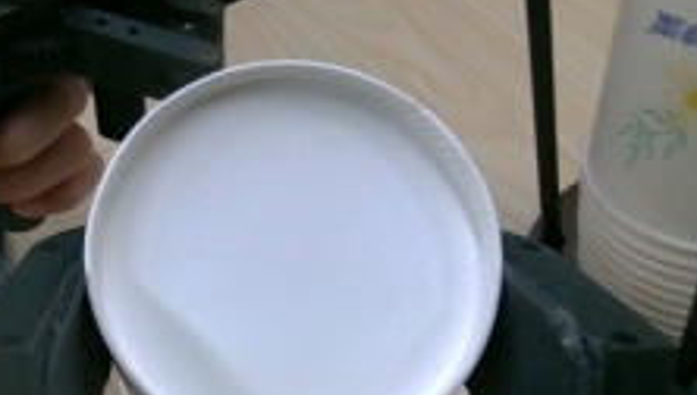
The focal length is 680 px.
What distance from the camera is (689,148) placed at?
0.178 m

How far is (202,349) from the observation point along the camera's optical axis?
79 mm

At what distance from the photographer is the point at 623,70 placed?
18.7 cm

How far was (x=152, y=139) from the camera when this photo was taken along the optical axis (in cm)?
8.6

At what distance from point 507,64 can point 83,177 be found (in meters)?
0.219

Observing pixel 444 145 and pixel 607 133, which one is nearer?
pixel 444 145

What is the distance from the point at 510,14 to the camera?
1.295 ft

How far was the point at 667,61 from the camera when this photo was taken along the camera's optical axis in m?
0.171

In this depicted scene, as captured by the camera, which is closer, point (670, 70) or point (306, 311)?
point (306, 311)

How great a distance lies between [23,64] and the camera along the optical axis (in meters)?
0.188

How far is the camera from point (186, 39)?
19.7 cm

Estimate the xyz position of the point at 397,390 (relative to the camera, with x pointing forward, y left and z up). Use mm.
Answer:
(82, -6, -23)

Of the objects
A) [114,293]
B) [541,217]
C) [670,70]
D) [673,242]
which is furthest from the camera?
[541,217]

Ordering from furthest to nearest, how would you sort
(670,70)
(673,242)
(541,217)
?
1. (541,217)
2. (673,242)
3. (670,70)

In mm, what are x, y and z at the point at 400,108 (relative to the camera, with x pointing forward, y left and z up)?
(93, -6, 12)

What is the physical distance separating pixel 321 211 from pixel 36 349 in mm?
39

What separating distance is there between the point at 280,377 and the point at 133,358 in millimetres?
18

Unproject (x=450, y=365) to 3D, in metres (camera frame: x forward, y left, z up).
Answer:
(0.085, -0.012, -0.020)

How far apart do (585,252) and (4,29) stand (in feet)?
0.629

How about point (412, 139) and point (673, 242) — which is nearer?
point (412, 139)

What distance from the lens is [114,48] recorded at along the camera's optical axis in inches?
7.47

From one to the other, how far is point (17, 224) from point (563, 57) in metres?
0.265
